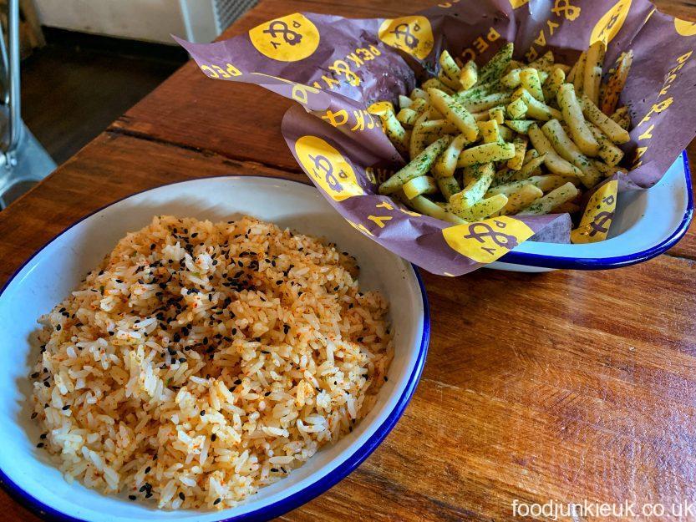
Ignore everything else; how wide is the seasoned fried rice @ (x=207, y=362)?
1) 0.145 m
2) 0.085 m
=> 1)
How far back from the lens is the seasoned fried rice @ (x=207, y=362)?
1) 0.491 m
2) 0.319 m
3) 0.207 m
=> 2)
